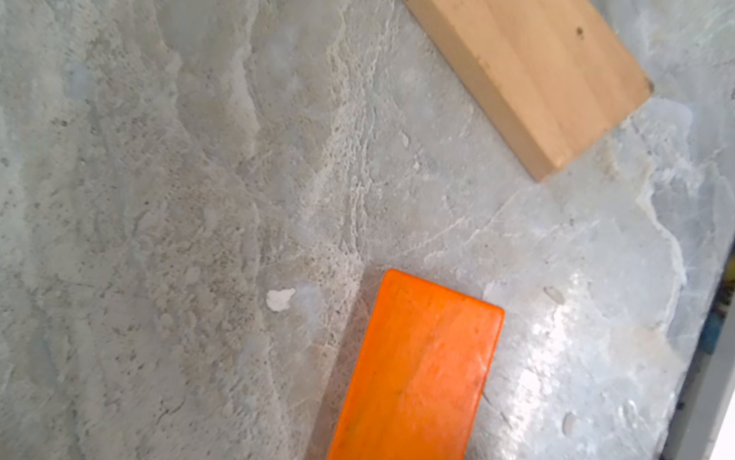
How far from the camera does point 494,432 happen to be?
0.112 meters

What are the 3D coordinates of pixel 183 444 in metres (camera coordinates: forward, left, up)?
(0.114, 0.045, -0.050)

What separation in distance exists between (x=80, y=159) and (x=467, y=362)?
108 millimetres

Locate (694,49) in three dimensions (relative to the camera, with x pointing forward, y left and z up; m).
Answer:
(0.124, -0.090, 0.046)

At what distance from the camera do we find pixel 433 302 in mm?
100

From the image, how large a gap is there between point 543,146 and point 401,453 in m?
0.073

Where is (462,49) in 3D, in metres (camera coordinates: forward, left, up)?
(0.114, -0.023, 0.041)

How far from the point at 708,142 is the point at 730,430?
0.230 ft

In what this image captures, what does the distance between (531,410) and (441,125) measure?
0.073 m

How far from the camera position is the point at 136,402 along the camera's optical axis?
0.378 ft

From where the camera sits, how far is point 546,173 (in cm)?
11.2

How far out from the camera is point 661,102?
12.3 cm

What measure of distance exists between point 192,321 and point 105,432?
1.28 inches

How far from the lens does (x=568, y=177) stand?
0.120 m

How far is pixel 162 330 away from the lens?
11.8 cm

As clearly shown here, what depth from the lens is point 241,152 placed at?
123 mm

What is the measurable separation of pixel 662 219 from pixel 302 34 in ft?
0.347

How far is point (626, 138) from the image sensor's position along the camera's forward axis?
4.78 inches
